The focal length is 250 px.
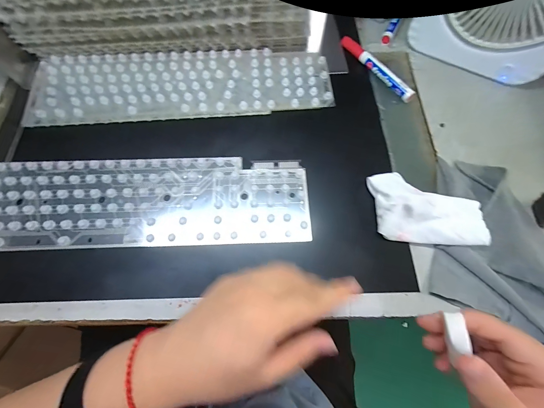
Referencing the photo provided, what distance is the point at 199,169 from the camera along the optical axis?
0.319 metres

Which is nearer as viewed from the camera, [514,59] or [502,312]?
[502,312]

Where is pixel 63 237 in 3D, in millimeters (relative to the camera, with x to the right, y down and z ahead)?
(-234, 38, 285)

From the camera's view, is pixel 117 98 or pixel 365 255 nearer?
pixel 365 255

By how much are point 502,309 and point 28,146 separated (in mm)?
592

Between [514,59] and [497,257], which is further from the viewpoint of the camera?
[514,59]

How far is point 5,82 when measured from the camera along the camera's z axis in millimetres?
371

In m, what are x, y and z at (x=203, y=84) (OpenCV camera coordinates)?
(-0.098, -0.172, 0.363)

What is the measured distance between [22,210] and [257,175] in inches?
10.93

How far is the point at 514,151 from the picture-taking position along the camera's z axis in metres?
0.341

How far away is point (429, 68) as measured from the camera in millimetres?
394

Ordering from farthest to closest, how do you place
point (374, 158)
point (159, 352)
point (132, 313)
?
point (374, 158), point (132, 313), point (159, 352)

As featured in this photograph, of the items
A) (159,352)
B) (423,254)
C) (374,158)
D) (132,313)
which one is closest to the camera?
(159,352)

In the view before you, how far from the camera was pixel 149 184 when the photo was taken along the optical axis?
311 millimetres

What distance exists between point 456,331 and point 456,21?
0.402 meters

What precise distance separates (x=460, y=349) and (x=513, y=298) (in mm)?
150

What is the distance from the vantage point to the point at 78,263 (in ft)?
0.903

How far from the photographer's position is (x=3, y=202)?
0.981 feet

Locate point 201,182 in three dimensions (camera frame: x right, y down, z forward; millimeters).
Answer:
(-87, -26, 313)

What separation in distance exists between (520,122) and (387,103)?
19.5 cm

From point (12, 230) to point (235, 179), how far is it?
0.844ft

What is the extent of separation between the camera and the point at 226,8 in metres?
0.338

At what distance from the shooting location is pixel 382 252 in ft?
0.946
